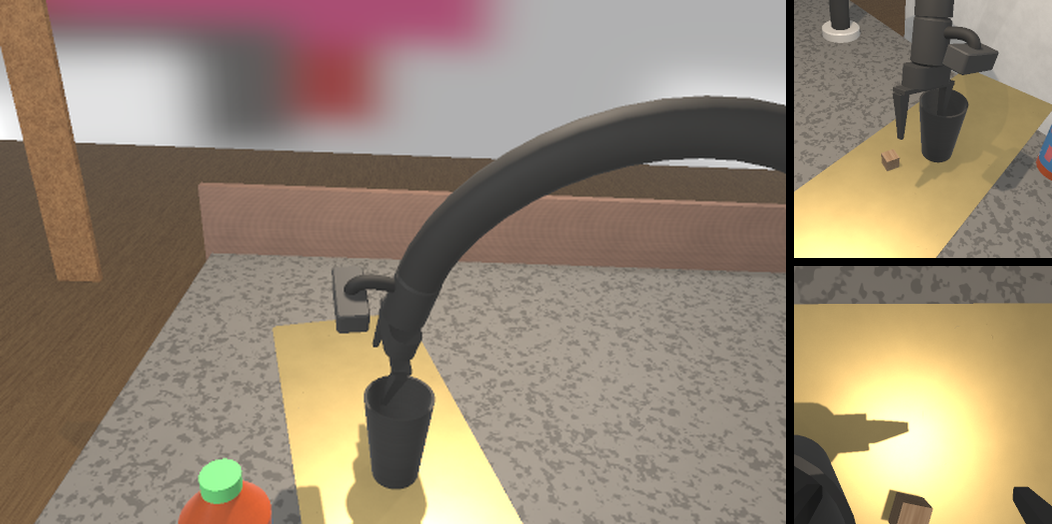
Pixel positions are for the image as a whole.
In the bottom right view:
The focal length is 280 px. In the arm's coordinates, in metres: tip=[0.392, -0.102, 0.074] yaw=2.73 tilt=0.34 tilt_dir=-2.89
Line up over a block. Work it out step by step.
Block: pixel (909, 516)
Going straight down, the gripper lands at: (883, 450)
Gap right in the image ≈ 0.014 m
Gap up in the image ≈ -0.037 m
Image right, in the arm's axes = (cos(yaw), sin(yaw)) = (cos(2.73), sin(2.73)) = (-0.916, 0.400)
Image up, in the arm's axes = (-sin(yaw), cos(yaw)) = (-0.400, -0.916)
Move = gap right × image right + gap up × image up = 0.014 × (-0.916, 0.400) + (-0.037) × (-0.400, -0.916) = (0.002, 0.039) m
Goal = tip + move = (0.392, -0.102) + (0.002, 0.039) = (0.394, -0.063) m
Length of the move = √(0.002² + 0.039²) = 0.039 m
Lined up before moving (within 0.02 m)? 0.039 ≥ 0.02, so no
